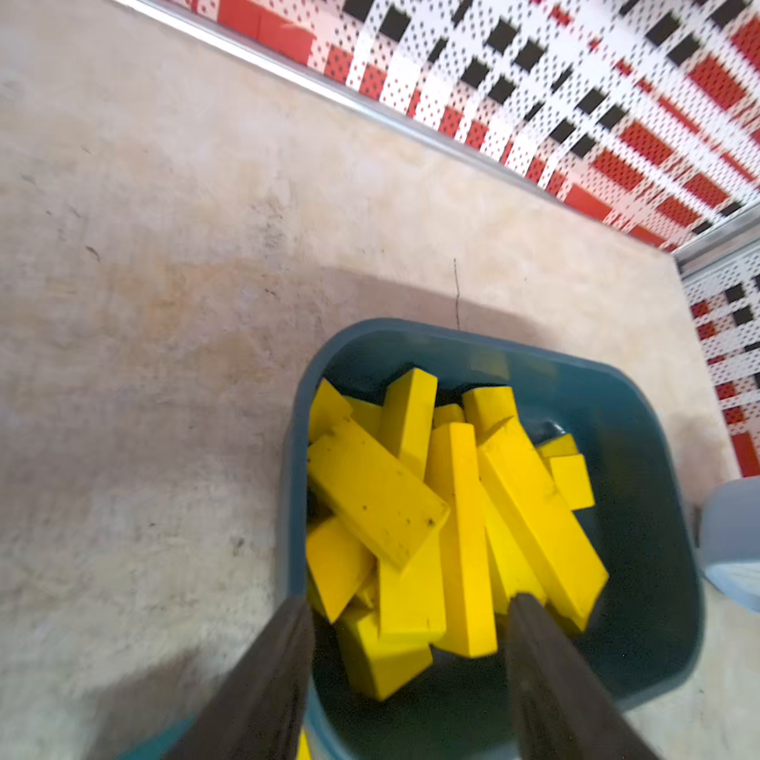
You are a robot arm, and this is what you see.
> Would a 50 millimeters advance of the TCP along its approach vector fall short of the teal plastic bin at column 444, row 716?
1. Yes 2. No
2. No
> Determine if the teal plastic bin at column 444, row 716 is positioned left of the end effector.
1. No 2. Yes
1. No
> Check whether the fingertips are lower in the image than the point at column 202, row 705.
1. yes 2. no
2. no
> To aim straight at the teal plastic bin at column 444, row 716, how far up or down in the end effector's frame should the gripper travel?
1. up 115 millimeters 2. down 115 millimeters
2. down 115 millimeters
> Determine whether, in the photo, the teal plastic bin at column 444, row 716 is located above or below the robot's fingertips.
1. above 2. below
2. below
